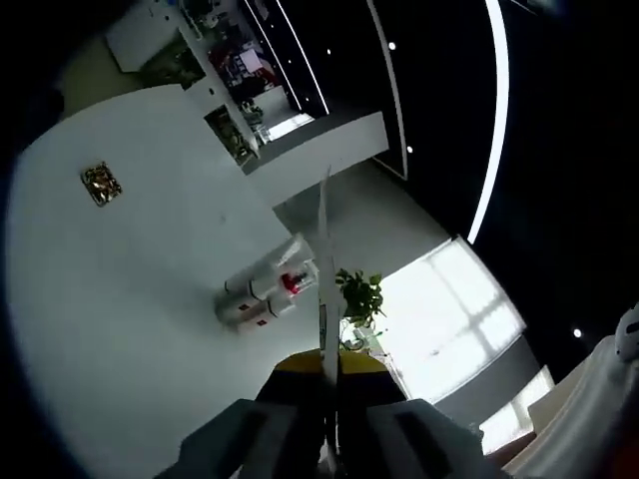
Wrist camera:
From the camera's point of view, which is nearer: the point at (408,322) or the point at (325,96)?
the point at (408,322)
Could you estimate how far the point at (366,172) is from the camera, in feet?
12.3 ft
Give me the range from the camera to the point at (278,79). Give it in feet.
14.8 ft
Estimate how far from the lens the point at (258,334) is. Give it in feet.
1.2 ft
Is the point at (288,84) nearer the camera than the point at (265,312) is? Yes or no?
no
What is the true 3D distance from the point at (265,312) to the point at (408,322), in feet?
8.1 ft
